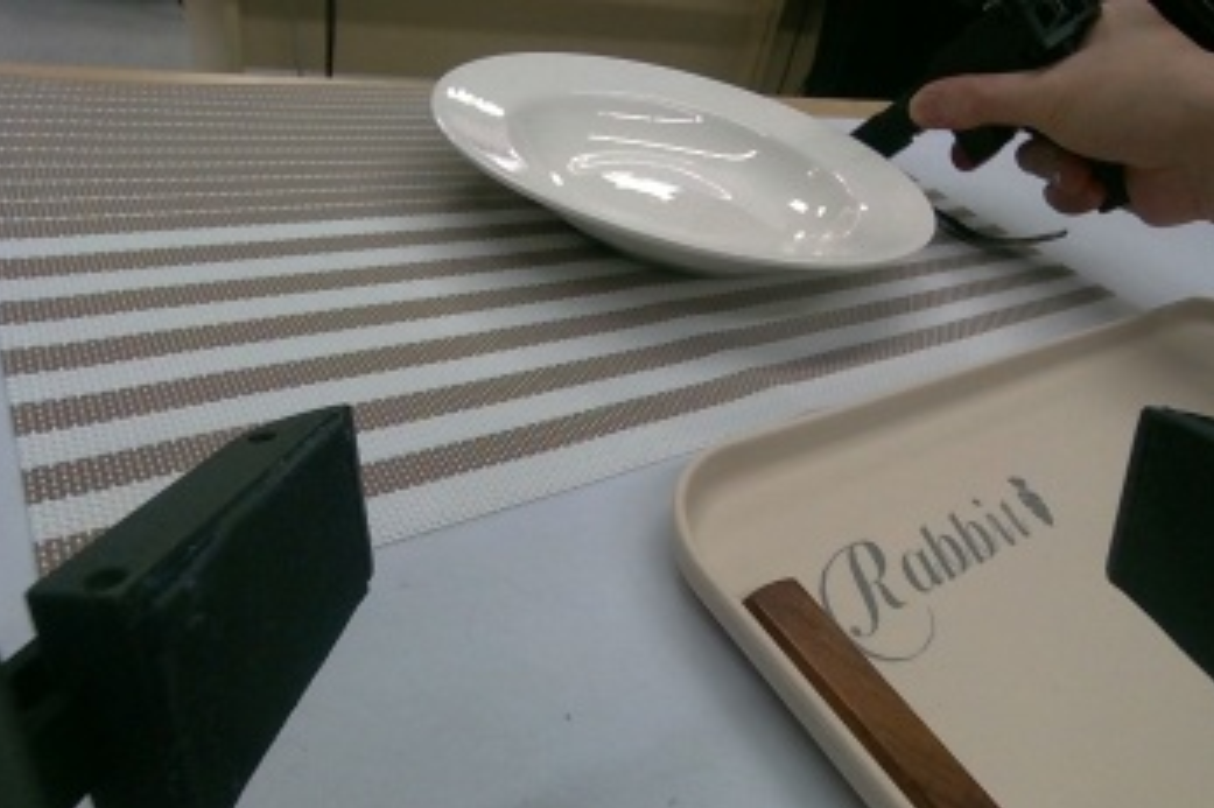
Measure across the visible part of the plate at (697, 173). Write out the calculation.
True span ≈ 20.2 cm
Edge pixels: (432, 98), (930, 241)
Span in pixels = √((930 − 432)² + (241 − 98)²) = 518 px
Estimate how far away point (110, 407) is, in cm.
17.9
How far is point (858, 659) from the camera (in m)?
0.154
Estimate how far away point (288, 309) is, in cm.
22.5
